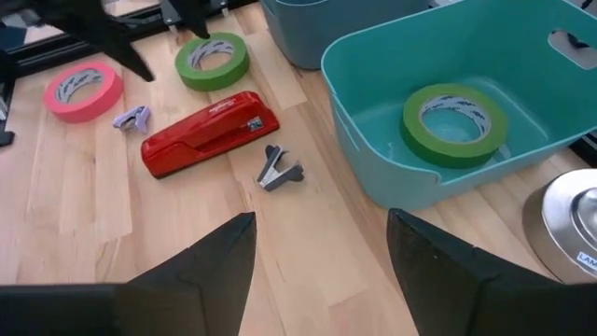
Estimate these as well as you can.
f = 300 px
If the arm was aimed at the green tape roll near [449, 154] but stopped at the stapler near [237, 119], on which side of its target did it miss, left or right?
left
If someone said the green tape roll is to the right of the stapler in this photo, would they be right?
yes
